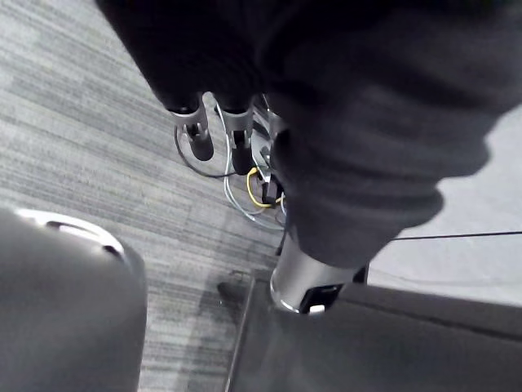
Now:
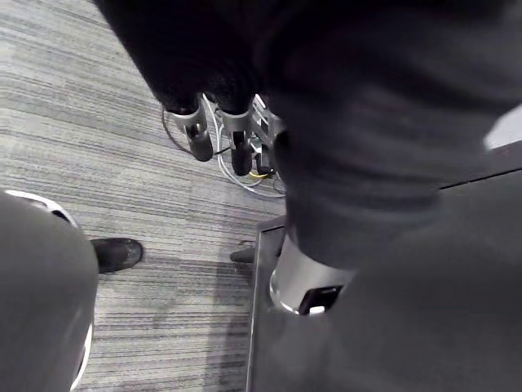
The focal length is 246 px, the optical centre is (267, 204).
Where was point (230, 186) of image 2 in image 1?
[231, 211]
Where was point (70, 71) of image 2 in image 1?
[90, 68]
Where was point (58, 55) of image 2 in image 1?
[81, 51]
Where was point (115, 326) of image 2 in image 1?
hidden
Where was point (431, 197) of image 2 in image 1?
on the gripper
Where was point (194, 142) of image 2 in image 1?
on the gripper
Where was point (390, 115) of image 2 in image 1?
on the gripper
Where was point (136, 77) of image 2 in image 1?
hidden
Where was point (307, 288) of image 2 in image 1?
on the gripper
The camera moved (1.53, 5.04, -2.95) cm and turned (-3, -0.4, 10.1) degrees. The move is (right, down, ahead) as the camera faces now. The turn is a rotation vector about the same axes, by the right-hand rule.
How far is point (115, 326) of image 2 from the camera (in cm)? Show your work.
Match in image 1: hidden, so can't triangulate
Estimated depth ≈ 52.0 cm
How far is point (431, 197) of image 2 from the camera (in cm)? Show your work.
Match in image 1: it moves with the camera, so can't triangulate
Estimated depth ≈ 6.8 cm
